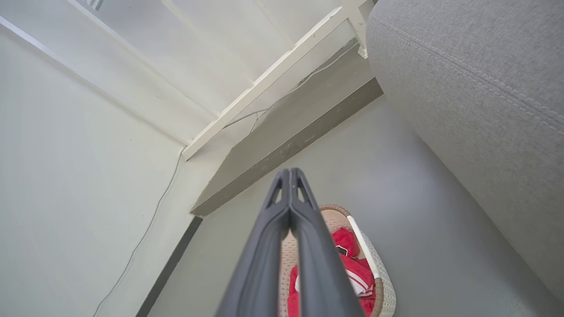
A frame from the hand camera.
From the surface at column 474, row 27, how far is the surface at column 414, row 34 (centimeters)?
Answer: ~8 centimeters
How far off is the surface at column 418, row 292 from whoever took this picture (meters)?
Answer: ~0.37 meters
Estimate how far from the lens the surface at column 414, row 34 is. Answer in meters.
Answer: ~0.26 meters
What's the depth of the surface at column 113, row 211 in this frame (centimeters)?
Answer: ~81 centimeters
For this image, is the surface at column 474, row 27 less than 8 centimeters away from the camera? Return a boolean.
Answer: False
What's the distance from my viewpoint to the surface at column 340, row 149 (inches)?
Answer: ~26 inches
